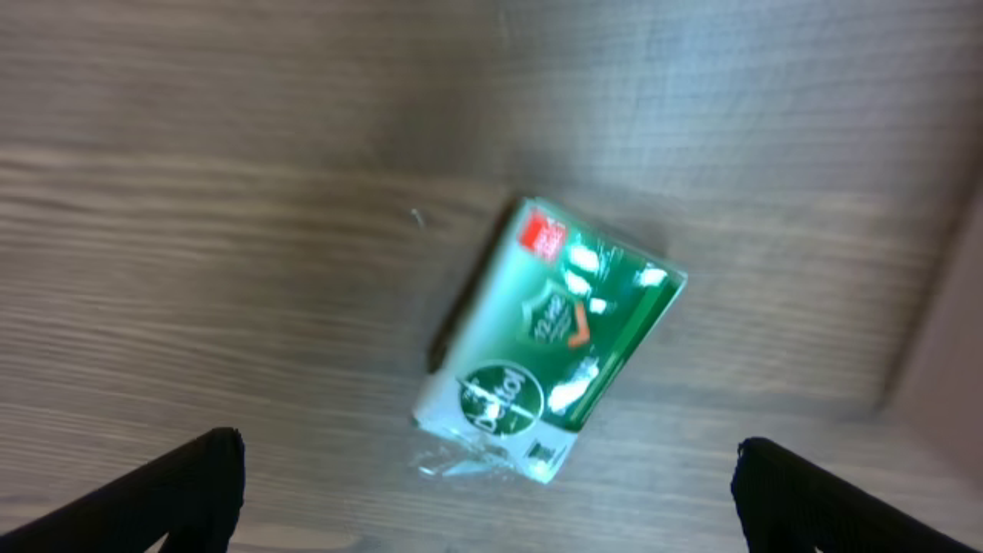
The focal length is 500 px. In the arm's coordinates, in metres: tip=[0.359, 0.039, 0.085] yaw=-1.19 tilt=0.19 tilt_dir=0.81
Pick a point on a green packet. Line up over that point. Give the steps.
Green packet: at (572, 298)
Spot straight below the gripper: (506, 330)
Gap right in the picture ≈ 0.019 m
Gap up in the picture ≈ 0.011 m
Picture right, in the arm's axes = (cos(yaw), sin(yaw)) = (cos(-1.19), sin(-1.19)) = (0.372, -0.928)
Picture up, in the arm's axes = (-sin(yaw), cos(yaw)) = (0.928, 0.372)
Move = gap right × picture right + gap up × picture up = 0.019 × (0.372, -0.928) + 0.011 × (0.928, 0.372) = (0.017, -0.014) m
Goal = tip + move = (0.359, 0.039) + (0.017, -0.014) = (0.376, 0.025) m
Length of the move = √(0.017² + (-0.014)²) = 0.022 m
Lined up before the move (within 0.02 m)? 0.022 ≥ 0.02, so no
